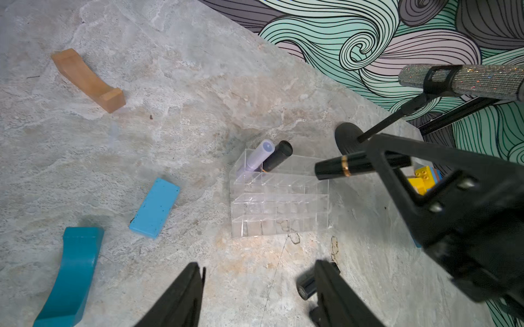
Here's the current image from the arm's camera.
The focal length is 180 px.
As shown by the wrist cam, the gripper reaches the microphone located at 473,82 in aim by moving up.
The light blue block located at 148,221 is located 15.1 cm from the end effector's fingertips.
Ignoring sideways offset, the microphone located at 473,82 is ahead of the fingertips along the approach axis by 22.5 cm.
Measured left/right from the fingertips, the microphone located at 473,82 sits 31.0 cm to the right.
